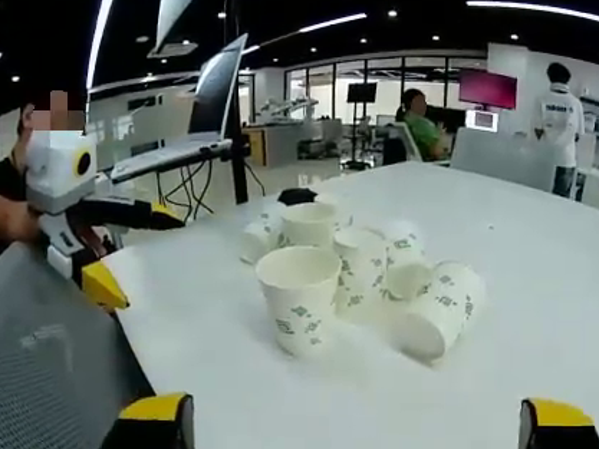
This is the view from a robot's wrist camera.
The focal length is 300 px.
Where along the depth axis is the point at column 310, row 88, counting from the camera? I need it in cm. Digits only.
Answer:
558.8
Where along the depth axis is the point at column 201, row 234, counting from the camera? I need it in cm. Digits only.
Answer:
57.5
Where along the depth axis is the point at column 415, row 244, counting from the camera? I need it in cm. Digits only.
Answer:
33.9
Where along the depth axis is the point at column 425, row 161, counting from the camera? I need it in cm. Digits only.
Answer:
215.0
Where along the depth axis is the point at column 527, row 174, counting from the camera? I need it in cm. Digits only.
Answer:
86.8
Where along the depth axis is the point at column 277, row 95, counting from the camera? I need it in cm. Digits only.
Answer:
560.0
